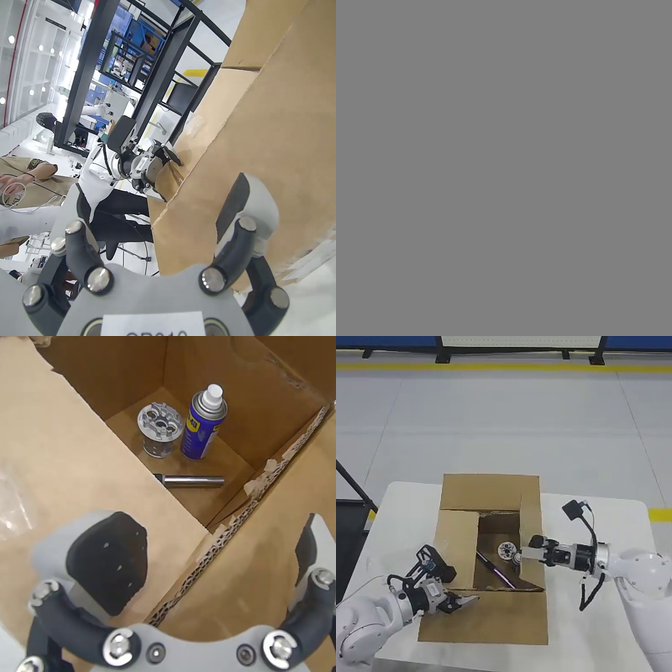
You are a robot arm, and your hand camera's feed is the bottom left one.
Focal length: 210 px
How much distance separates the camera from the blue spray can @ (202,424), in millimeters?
253 mm
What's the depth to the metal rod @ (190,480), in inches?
12.0 in
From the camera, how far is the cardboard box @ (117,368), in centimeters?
28.5 cm
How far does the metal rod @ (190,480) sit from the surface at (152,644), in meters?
0.257 m
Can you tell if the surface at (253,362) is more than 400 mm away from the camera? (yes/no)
no
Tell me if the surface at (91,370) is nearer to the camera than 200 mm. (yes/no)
no
